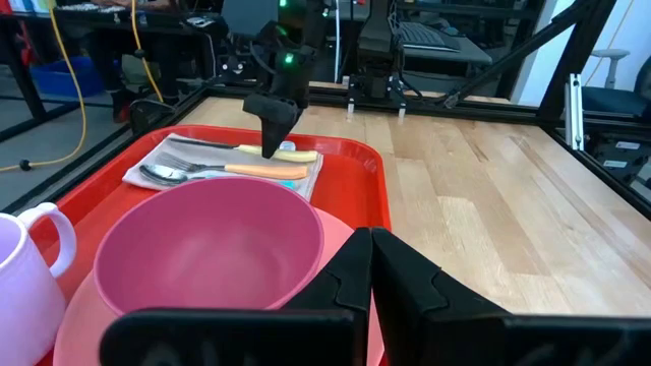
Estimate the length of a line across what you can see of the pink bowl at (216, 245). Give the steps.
True span ≈ 15.2 cm
Edge pixels: (99, 249), (322, 240)
Span in the image = √((322 − 99)² + (249 − 240)²) = 223 px
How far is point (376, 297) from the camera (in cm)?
9.3
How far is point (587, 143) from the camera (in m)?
0.707
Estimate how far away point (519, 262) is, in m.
0.354
